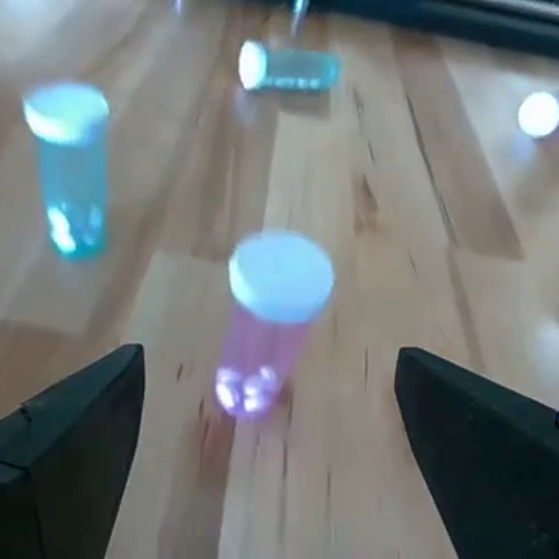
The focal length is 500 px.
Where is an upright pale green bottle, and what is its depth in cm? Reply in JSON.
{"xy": [69, 168], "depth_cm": 17.3}
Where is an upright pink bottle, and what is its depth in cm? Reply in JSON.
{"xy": [270, 317], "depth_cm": 12.3}
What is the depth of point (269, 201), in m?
0.25
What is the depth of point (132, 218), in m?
0.23
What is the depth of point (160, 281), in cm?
20.3
